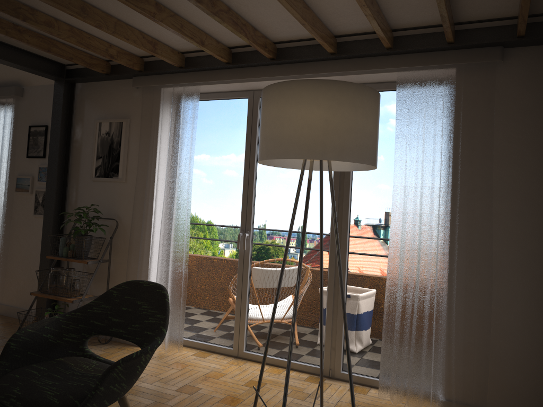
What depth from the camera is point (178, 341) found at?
3818mm

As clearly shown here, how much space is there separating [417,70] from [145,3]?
5.91 feet

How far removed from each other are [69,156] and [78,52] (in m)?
1.07

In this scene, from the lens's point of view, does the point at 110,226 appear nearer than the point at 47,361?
No

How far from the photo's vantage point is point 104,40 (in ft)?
12.1

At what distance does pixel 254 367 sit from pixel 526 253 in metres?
2.14

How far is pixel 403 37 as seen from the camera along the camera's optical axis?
10.4ft

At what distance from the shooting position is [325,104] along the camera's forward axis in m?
1.60

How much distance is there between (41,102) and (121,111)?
109 cm

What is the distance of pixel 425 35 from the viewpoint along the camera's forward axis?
3098 mm

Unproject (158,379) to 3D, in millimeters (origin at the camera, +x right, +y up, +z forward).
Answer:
(-798, -1390, 3327)

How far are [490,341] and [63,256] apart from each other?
3.37m

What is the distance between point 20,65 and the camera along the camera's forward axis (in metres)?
4.03

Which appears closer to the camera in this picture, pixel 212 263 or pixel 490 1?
pixel 490 1

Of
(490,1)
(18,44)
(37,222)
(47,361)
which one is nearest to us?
(47,361)

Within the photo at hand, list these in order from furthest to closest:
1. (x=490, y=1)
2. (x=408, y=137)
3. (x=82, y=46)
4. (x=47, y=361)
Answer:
1. (x=82, y=46)
2. (x=408, y=137)
3. (x=490, y=1)
4. (x=47, y=361)

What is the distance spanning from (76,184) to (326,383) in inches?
114

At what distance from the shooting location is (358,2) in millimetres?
2493

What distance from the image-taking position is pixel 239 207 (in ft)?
13.1

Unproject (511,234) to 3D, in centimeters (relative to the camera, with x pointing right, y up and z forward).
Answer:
(148, -32, 291)

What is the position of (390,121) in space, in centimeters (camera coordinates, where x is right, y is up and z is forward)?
(89, 46, 350)

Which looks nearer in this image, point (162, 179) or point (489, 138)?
point (489, 138)

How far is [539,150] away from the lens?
2873 mm
